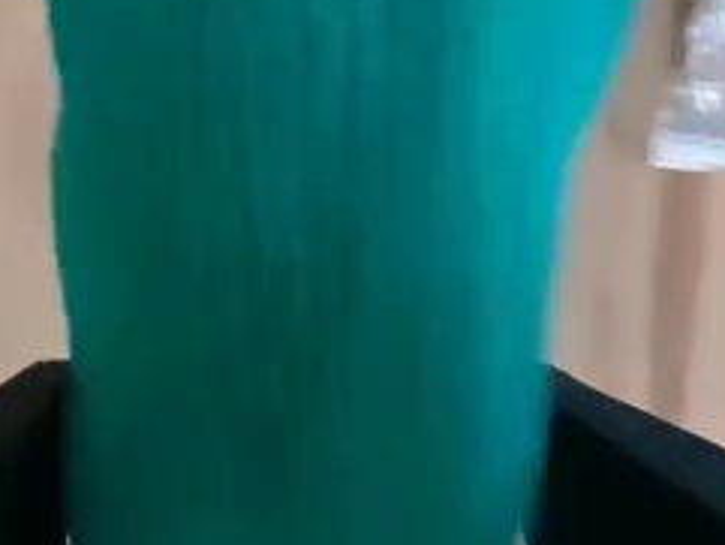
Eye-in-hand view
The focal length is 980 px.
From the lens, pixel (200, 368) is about 7.4 centimeters away.
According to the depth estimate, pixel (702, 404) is 19.2 centimeters from the camera.
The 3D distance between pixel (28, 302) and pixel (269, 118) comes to 12.1 centimeters.
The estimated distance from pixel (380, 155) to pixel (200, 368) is 2.1 centimeters.
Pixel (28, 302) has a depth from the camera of 17.4 centimeters.
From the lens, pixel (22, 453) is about 8.2 centimeters away.
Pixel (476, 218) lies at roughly 7.3 centimeters from the camera.
